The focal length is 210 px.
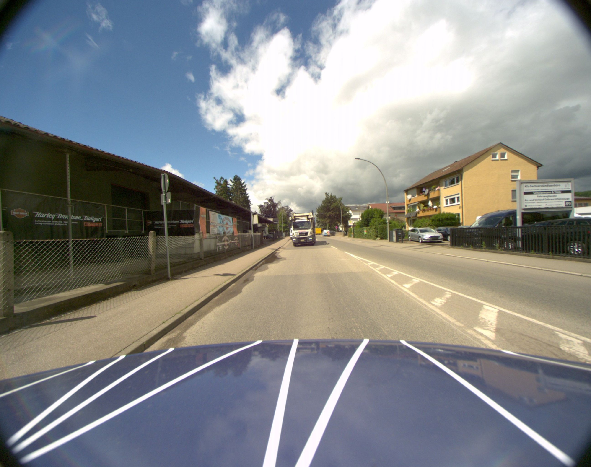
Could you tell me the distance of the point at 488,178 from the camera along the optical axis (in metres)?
27.8

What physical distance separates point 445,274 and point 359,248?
1103 cm

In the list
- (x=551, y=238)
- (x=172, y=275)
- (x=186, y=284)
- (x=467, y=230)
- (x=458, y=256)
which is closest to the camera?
(x=186, y=284)

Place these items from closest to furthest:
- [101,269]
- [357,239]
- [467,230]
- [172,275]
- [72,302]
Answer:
[72,302], [172,275], [101,269], [467,230], [357,239]

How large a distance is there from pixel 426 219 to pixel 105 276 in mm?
43972

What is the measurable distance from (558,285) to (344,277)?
19.1ft

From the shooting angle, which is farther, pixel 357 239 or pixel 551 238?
pixel 357 239

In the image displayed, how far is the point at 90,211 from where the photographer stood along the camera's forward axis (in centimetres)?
790

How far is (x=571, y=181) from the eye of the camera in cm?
1043

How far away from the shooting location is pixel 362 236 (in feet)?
115

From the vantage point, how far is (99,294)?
471 cm

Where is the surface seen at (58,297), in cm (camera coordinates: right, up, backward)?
(-554, -143, -483)

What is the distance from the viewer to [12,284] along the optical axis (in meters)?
6.07

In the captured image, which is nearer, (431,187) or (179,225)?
(179,225)

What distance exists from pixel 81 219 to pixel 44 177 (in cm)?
241

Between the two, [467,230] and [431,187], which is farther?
[431,187]

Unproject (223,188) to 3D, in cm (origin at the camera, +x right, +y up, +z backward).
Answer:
(-2467, 1576, -6964)

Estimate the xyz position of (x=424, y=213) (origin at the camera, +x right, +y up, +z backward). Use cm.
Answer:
(2236, 385, -3623)

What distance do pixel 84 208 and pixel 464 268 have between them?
1487 centimetres

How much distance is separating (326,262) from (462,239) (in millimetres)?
9744

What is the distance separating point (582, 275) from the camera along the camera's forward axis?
6630 mm

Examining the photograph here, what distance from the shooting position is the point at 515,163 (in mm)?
27737

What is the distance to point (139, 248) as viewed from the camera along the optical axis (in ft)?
41.2
